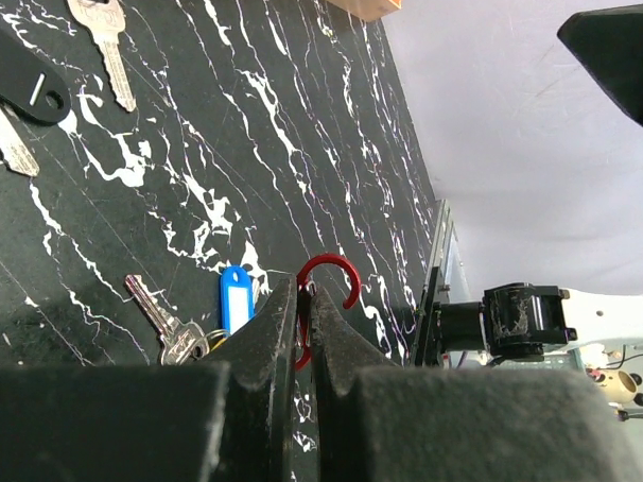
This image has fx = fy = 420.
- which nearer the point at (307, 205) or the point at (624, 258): The point at (307, 205).
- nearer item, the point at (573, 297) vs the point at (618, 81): The point at (618, 81).
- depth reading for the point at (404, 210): 530 mm.
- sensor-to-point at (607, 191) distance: 662 mm.
